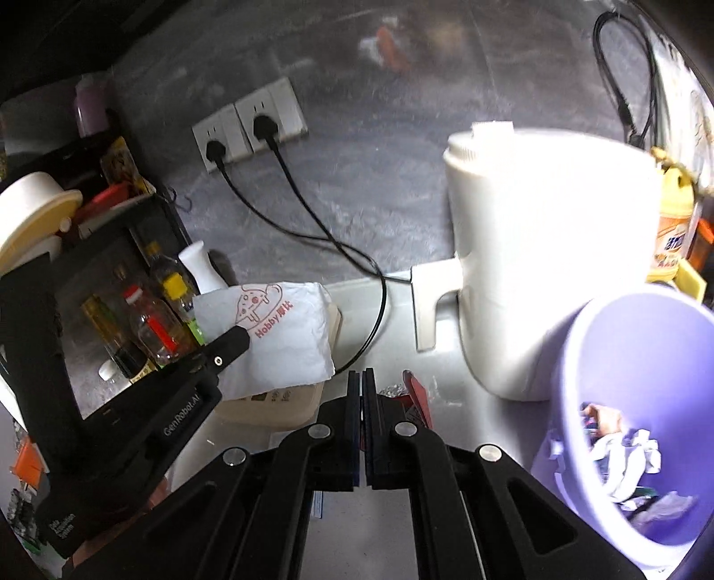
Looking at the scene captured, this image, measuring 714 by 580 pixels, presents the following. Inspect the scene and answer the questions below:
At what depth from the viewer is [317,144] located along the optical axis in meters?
0.326

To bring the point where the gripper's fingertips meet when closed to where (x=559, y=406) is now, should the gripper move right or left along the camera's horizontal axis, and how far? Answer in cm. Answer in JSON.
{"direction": "right", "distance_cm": 9.7}

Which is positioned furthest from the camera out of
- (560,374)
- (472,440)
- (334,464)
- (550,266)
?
(472,440)

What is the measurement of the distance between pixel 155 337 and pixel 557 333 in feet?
1.702

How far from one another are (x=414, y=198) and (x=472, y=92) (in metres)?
0.180

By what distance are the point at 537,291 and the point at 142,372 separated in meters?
0.537

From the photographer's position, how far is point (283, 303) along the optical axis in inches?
7.46

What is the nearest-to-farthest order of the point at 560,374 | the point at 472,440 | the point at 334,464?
the point at 334,464 → the point at 560,374 → the point at 472,440

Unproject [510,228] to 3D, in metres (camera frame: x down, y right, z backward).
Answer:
(-0.052, 0.102, -0.157)

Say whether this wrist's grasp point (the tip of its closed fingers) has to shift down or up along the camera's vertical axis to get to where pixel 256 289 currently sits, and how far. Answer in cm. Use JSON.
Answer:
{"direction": "up", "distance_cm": 4.8}

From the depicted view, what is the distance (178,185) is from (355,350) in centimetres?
41.8

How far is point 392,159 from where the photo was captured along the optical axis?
33.0cm

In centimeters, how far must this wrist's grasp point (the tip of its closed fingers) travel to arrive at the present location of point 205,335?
11.3

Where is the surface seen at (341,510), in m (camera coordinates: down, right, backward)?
(0.208, -0.016, -0.222)

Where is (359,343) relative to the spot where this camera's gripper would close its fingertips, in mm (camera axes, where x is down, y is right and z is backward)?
(20, 3, -284)

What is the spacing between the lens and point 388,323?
434mm

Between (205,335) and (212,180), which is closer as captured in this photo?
(205,335)

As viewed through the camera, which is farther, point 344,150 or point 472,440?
point 344,150

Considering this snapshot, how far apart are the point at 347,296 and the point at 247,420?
0.842 ft

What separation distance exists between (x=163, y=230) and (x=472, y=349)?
518 mm

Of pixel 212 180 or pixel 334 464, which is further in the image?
pixel 212 180

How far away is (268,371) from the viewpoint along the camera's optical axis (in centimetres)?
19.0

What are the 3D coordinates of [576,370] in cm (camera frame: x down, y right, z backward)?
(3.3, 11.3, -10.5)

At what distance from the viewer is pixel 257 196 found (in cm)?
38.2

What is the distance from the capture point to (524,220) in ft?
0.479

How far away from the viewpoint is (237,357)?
163mm

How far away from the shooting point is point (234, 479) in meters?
0.050
